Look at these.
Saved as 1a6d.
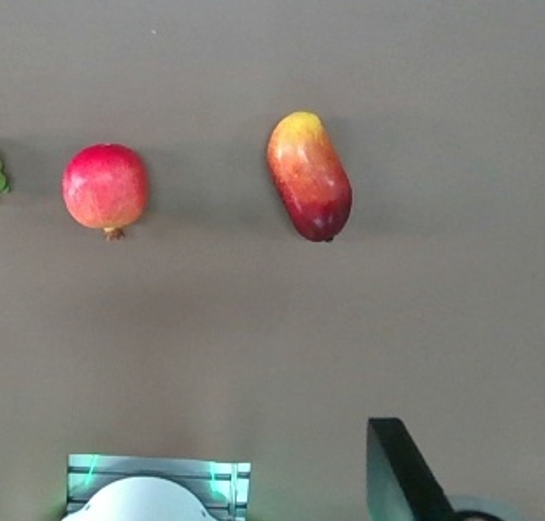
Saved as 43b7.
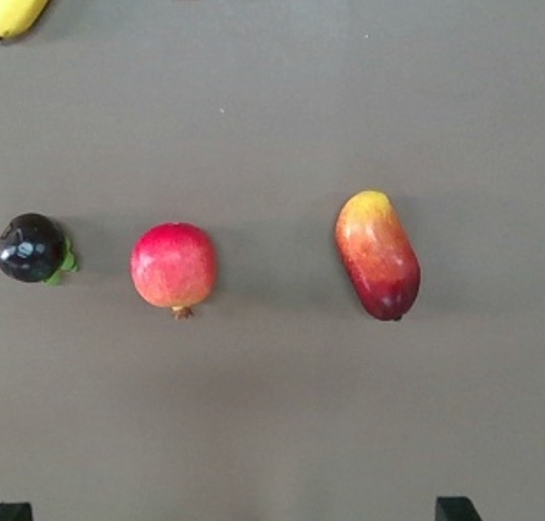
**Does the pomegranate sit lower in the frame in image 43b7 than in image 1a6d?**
yes

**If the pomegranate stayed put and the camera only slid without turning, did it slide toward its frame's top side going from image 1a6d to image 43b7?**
yes

